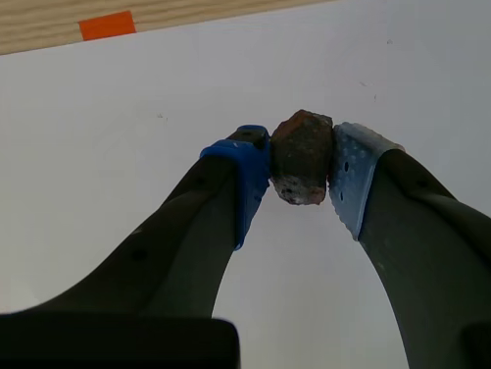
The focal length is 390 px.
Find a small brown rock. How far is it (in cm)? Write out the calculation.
Pixel: (301, 149)
Edges: (302, 110), (302, 204)
Size in pixels = 204 - 110 = 94 px
True size: about 3.5 cm
Depth = focal length * true size / size in pixels = 390 * 3.5 / 94 = 14.5 cm
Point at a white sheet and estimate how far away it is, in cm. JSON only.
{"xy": [96, 143], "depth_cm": 14.4}
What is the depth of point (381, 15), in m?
0.136
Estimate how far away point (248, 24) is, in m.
0.137
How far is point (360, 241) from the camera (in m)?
0.127
